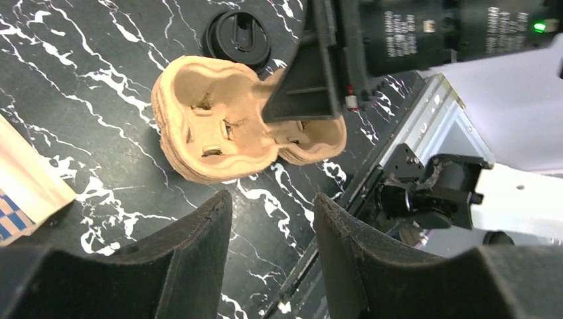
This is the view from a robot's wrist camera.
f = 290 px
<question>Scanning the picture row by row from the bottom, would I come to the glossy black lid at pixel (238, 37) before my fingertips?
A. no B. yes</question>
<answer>A</answer>
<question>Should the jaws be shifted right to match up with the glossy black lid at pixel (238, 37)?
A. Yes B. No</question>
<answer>B</answer>
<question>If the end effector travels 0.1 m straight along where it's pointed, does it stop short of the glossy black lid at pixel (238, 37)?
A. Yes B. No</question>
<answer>A</answer>
